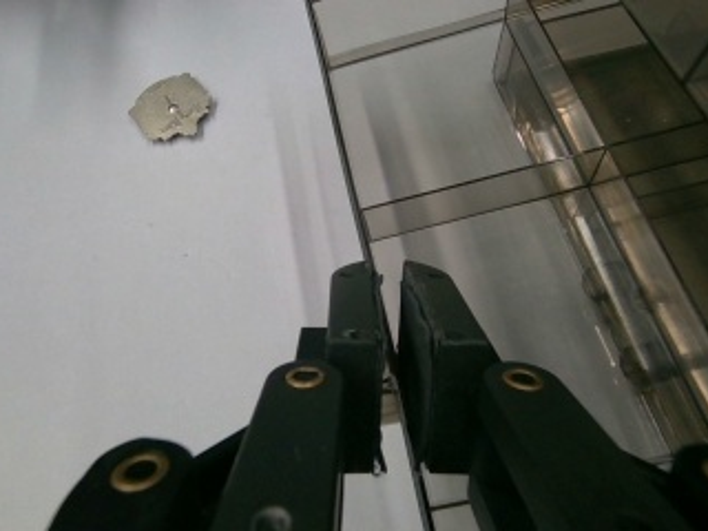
Is the surface at x=275, y=63 less than 10 centimeters from the camera?
A: Yes
B: No
B
Can you measure the surface at x=40, y=226 to the surface at x=248, y=74?
A: 7.1 centimeters
B: 11.4 centimeters
C: 4.4 centimeters
D: 2.8 centimeters
B
How far does the camera sit from the surface at x=450, y=372?
A: 7.2 centimeters
B: 13.0 centimeters
A
The surface at x=40, y=226 is how far from the camera?
A: 10.7 centimeters
B: 19.7 centimeters
C: 36.4 centimeters
B
Which of these two is further from the camera: the surface at x=248, y=74, the surface at x=186, y=304?
A: the surface at x=186, y=304
B: the surface at x=248, y=74
B
Give the depth of the surface at x=332, y=191 relative to the camera.
A: 19.0 centimeters
B: 10.0 centimeters
A
